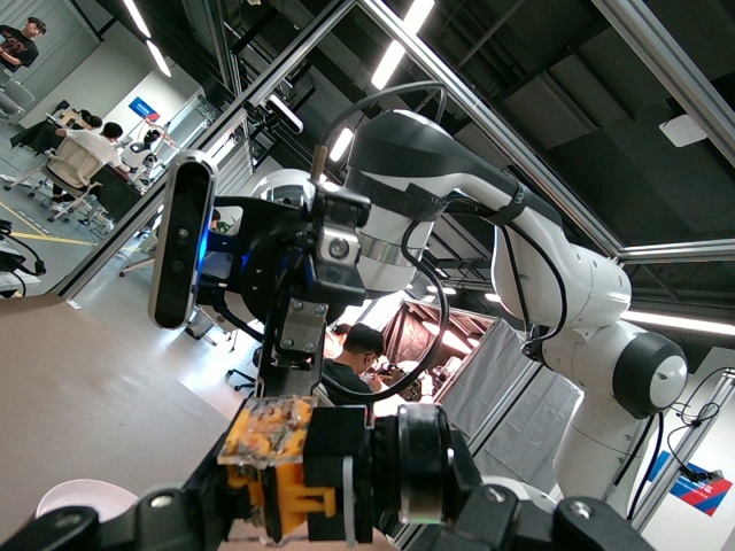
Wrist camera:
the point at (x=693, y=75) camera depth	77.9 cm
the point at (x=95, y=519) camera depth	10.5 cm
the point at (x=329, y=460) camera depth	11.2 cm
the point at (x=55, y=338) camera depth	94.6 cm
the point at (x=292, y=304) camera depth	23.8 cm
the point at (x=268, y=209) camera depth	25.3 cm
